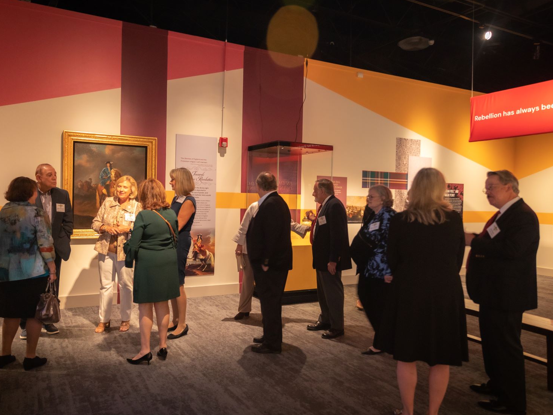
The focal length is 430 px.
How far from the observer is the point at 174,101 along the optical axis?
5.74 metres

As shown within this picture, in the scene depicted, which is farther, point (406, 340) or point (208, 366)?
point (208, 366)

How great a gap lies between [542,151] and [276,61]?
601 cm

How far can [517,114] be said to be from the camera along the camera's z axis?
622cm

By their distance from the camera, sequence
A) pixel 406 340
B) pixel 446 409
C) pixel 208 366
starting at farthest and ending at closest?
1. pixel 208 366
2. pixel 446 409
3. pixel 406 340

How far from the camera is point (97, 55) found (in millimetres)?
5247

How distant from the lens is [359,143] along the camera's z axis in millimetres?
7407

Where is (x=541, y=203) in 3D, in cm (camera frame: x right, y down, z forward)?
(547, -8, 894)

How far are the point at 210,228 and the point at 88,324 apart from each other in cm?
212

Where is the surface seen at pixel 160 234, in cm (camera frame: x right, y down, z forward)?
(-89, 21, 325)

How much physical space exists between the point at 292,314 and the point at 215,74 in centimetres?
349

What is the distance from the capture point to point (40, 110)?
4.90 m

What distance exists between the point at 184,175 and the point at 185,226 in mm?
489

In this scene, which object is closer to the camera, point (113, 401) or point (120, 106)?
point (113, 401)

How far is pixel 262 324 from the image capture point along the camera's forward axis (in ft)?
14.0

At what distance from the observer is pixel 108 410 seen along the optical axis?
8.66 ft

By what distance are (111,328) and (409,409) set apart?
306 cm

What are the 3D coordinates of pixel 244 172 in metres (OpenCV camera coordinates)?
(-0.47, -0.51, 6.29)

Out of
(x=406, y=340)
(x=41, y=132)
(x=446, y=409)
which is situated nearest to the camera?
(x=406, y=340)

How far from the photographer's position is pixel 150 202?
3.27 metres

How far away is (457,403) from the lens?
2.89m

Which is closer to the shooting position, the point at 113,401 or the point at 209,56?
the point at 113,401

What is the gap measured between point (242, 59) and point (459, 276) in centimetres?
492
